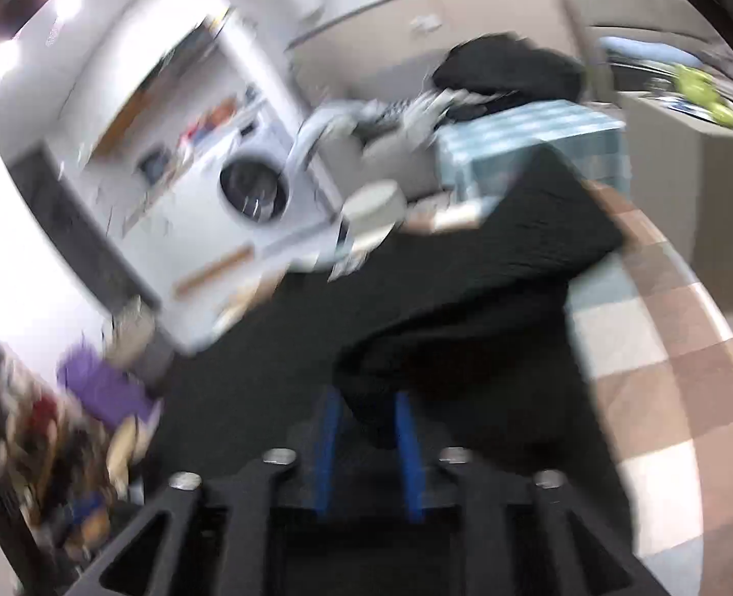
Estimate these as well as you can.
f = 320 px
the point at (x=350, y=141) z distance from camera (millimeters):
1616
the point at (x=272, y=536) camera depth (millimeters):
49
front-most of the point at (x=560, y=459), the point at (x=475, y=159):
point at (x=560, y=459)
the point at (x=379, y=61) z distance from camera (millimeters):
1799
